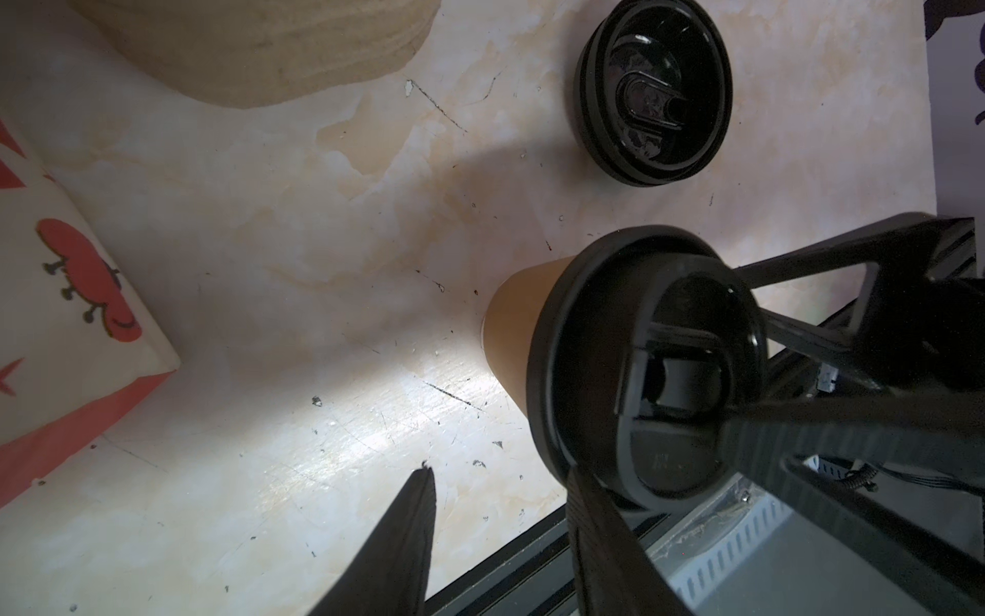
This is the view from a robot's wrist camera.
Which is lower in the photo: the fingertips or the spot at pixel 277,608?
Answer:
the spot at pixel 277,608
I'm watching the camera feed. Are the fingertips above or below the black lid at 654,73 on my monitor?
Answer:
below
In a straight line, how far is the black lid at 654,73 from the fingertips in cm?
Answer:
22.1 cm
